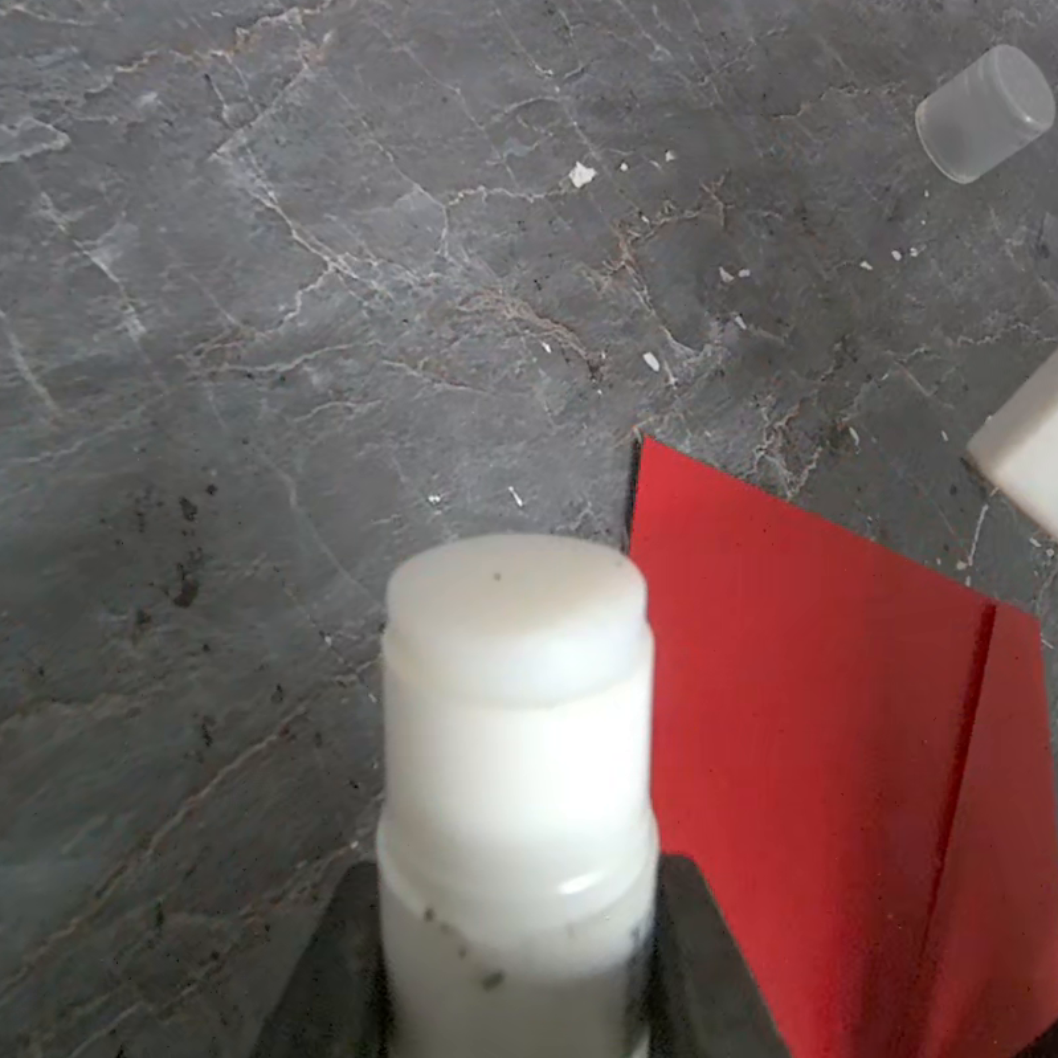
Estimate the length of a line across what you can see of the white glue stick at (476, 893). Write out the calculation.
Actual span ≈ 2.3 cm
Edge pixels: (379, 893), (656, 893)
Apparent span = 656 − 379 = 277 px
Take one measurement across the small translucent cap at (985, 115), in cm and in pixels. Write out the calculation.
Actual span ≈ 2.6 cm
Edge pixels: (956, 74), (1015, 155)
Apparent span = √((1015 − 956)² + (155 − 74)²) = 100 px
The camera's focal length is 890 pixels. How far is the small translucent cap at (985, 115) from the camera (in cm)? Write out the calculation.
Distance from the camera = focal length × actual span / apparent span = 890 × 2.6 / 100 = 23.1 cm
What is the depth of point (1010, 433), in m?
0.109
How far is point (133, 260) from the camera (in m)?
0.130
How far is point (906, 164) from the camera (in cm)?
24.0
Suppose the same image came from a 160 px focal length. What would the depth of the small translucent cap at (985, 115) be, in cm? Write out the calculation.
Distance from the camera = focal length × actual span / apparent span = 160 × 2.6 / 100 = 4.2 cm
